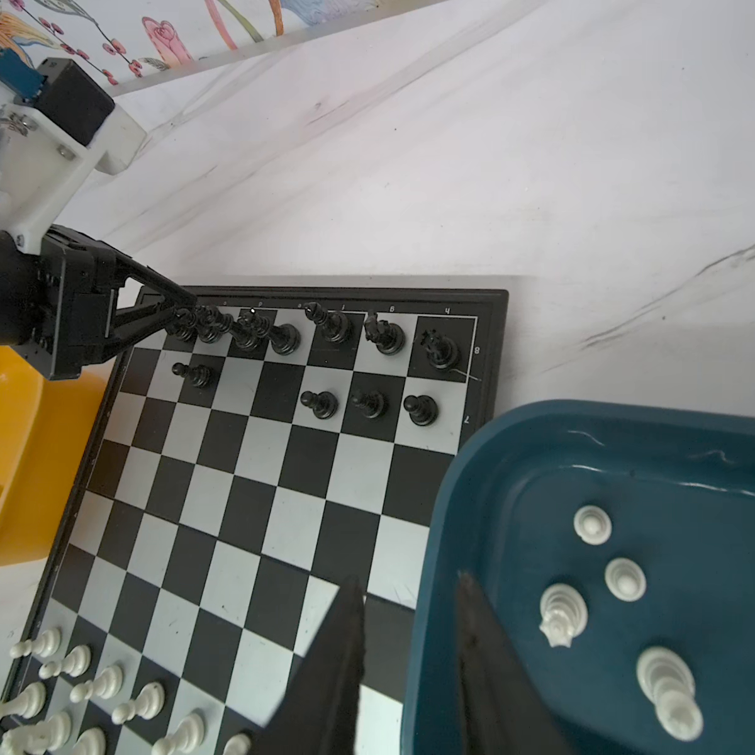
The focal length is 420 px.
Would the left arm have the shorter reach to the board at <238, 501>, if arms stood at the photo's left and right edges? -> Yes
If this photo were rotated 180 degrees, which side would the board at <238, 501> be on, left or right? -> Right
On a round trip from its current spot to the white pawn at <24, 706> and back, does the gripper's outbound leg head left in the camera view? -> Yes
